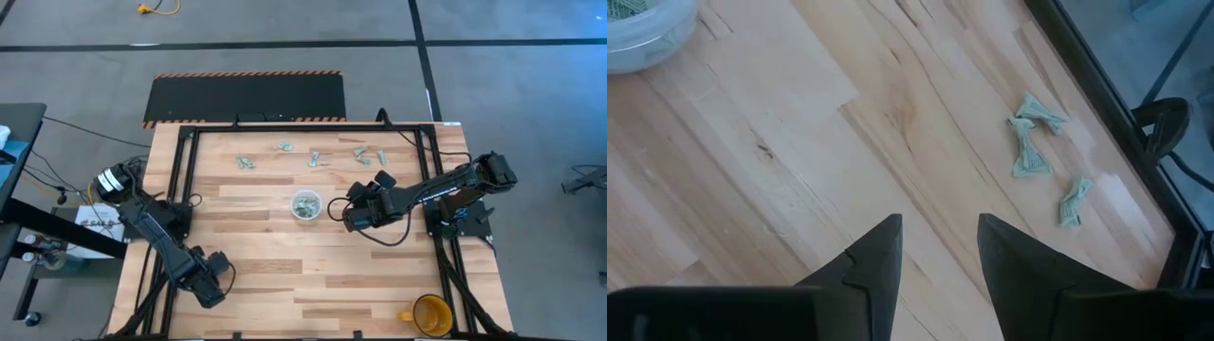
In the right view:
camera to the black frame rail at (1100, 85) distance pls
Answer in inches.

Approximately 12.7 inches

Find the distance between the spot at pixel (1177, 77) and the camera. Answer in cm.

Approximately 244.1 centimeters

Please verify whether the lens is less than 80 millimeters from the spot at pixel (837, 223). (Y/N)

N

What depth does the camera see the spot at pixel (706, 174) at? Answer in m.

Approximately 0.161 meters

